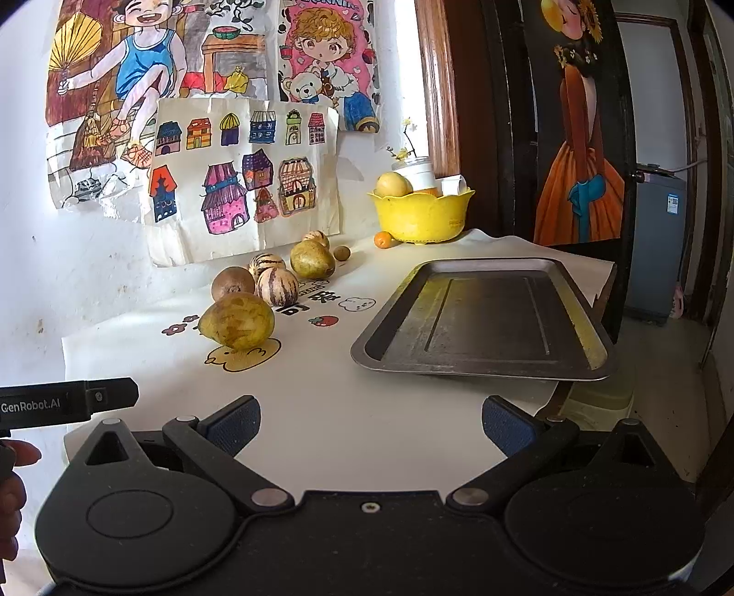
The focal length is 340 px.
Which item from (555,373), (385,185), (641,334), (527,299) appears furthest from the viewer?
(641,334)

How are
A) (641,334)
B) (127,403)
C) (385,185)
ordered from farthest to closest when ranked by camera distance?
(641,334)
(385,185)
(127,403)

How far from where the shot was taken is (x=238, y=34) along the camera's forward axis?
397mm

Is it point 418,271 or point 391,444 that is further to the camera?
point 418,271

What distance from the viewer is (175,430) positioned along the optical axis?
0.08 meters

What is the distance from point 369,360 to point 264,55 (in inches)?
21.78

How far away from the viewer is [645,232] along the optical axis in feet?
4.30

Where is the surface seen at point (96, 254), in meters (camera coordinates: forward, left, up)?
(0.361, 0.382, 0.087)

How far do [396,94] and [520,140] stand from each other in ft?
1.24

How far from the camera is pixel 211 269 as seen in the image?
19.77 inches

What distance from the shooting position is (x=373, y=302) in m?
0.40

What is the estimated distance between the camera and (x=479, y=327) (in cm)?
30.7

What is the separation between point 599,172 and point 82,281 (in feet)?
4.75

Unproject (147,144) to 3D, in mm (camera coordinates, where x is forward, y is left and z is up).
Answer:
(371, 318, 247)

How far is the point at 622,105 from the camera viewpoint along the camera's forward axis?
899mm

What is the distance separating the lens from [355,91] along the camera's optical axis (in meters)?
0.60

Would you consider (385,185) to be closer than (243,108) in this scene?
No

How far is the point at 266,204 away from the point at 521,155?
0.70 metres

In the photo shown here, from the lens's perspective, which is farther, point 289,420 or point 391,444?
point 289,420

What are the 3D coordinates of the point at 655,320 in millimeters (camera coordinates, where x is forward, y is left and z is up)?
(1489, -1666, -26)

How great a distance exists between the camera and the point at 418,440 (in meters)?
0.19

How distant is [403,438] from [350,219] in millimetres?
572

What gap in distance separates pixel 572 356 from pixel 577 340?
1.10 inches
